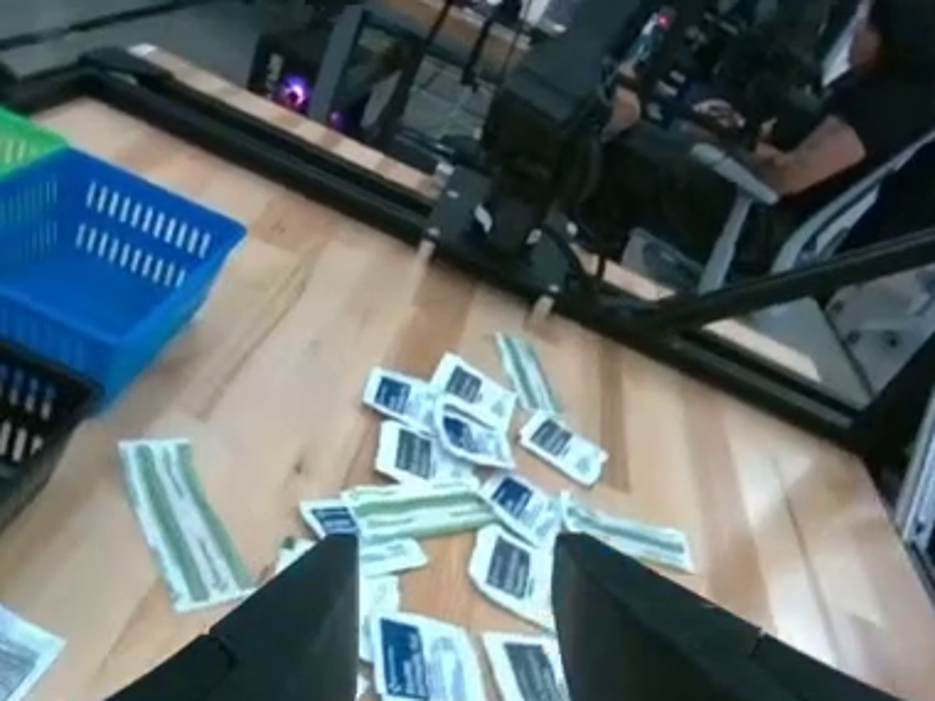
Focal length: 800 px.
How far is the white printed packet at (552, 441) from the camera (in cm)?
50.0
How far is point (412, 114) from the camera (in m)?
2.918
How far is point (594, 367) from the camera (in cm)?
61.1
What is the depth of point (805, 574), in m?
0.501
